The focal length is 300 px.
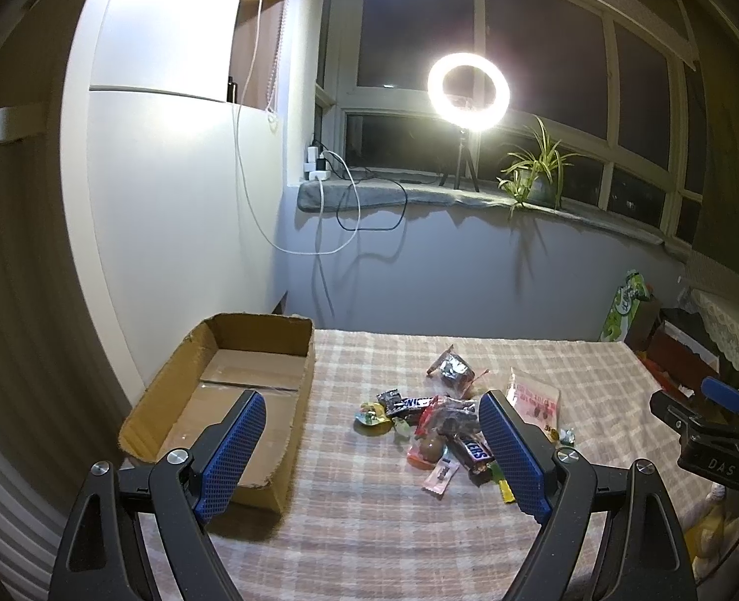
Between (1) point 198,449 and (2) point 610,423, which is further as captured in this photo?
(2) point 610,423

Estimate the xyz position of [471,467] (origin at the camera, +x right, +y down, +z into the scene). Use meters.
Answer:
(0.105, 0.170, 0.264)

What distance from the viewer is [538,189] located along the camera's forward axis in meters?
0.741

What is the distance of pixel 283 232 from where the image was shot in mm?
826

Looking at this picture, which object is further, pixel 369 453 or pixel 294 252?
pixel 294 252

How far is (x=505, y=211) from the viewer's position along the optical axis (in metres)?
0.771

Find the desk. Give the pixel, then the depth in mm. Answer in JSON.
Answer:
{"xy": [377, 535], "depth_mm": 205}

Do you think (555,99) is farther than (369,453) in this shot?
Yes

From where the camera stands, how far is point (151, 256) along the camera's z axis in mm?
311

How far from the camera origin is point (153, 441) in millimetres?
242

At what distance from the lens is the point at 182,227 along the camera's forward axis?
37.3cm

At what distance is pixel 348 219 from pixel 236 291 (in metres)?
0.377

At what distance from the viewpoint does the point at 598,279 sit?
819 millimetres

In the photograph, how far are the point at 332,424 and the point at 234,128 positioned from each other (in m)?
0.530

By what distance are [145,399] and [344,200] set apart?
68.1cm

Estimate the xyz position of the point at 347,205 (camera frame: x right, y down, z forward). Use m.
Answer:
(-0.060, -0.259, 0.795)

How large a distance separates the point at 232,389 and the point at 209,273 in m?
0.219

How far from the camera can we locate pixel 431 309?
0.922 metres
